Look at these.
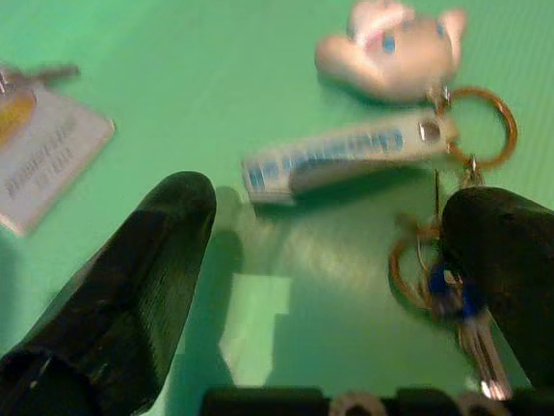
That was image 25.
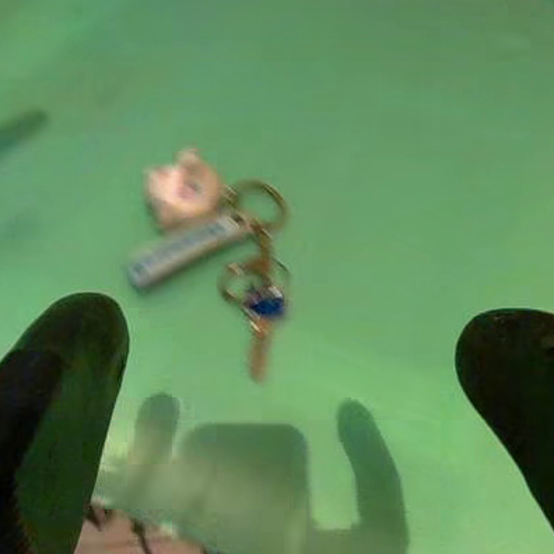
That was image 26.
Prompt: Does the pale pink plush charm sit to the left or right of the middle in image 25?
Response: right

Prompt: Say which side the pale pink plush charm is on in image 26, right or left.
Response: left

